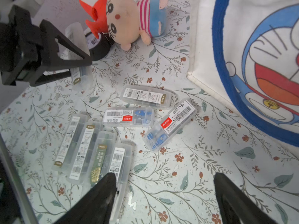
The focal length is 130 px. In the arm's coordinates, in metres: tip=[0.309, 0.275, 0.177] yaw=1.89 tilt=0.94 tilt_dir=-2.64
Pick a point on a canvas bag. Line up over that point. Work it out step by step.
Canvas bag: pixel (278, 58)
Spot straight below the gripper: (187, 178)
Gap right in the picture ≈ 0.118 m
Gap up in the picture ≈ 0.108 m
Picture right, in the arm's axes = (cos(yaw), sin(yaw)) = (cos(1.89), sin(1.89)) = (-0.314, 0.949)
Picture up, in the arm's axes = (-sin(yaw), cos(yaw)) = (-0.949, -0.314)
Move = gap right × picture right + gap up × picture up = 0.118 × (-0.314, 0.949) + 0.108 × (-0.949, -0.314) = (-0.140, 0.078) m
New position = tip + move = (0.309, 0.275) + (-0.140, 0.078) = (0.169, 0.353) m
Length of the move = √((-0.140)² + 0.078²) = 0.160 m
Lined up before moving (within 0.02 m)? 0.160 ≥ 0.02, so no
